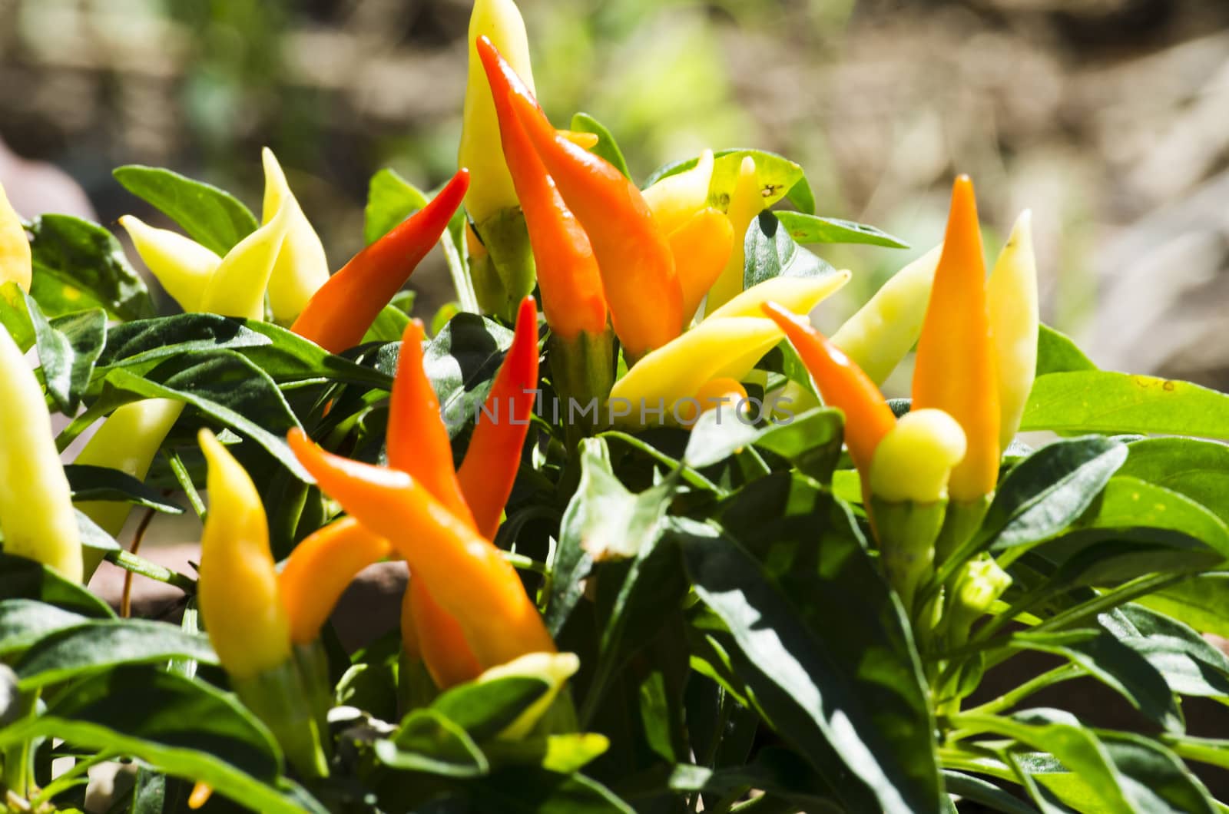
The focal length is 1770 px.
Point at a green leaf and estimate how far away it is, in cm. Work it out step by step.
Pixel: (213, 397)
Endpoints: (107, 378), (296, 419)
Apparent size = √((296 − 107)² + (419 − 378)²) = 193 px
True size ≈ 2.9 cm
Distance = focal length × true size / apparent size = 1770 × 2.9 / 193 = 26.6 cm
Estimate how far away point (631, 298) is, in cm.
28.2
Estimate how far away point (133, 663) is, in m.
0.235
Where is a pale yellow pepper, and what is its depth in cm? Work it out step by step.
Pixel: (1015, 323)
Endpoints: (1005, 447), (1025, 210)
Apparent size = √((1025 − 1005)² + (447 − 210)²) = 238 px
True size ≈ 3.5 cm
Distance = focal length × true size / apparent size = 1770 × 3.5 / 238 = 26.0 cm
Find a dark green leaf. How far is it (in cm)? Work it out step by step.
Pixel: (107, 650)
Endpoints: (14, 668), (206, 638)
Apparent size = √((206 − 14)² + (668 − 638)²) = 194 px
True size ≈ 2.5 cm
Distance = focal length × true size / apparent size = 1770 × 2.5 / 194 = 22.8 cm
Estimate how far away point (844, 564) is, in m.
0.245
